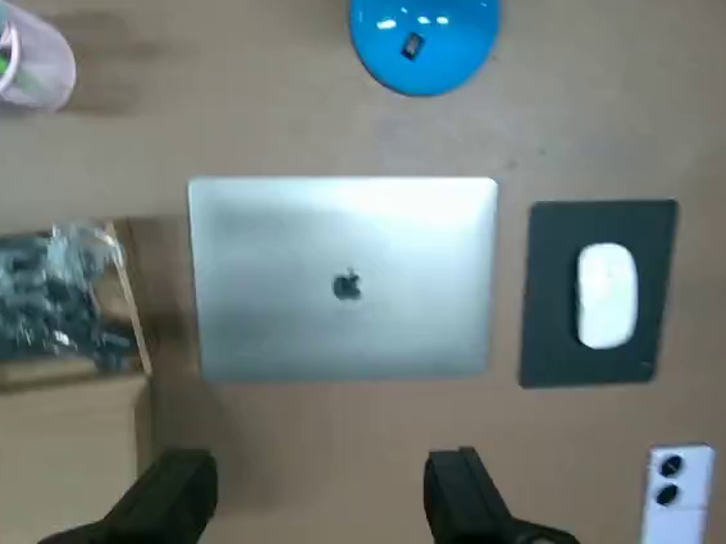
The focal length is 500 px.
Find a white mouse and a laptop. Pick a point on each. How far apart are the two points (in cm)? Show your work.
White mouse: pixel (606, 295), depth ≈ 51.5 cm
Laptop: pixel (343, 279), depth ≈ 51.2 cm
Gap in the image plane ≈ 27.5 cm
Depth gap = 51.5 − 51.2 = 0.3 cm
Total distance = √(gap in the image plane² + depth gap²) = √(27.5² + 0.3²) = 27.5 cm
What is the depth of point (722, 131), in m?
0.503
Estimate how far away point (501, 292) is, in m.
0.530
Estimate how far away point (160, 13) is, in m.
0.446
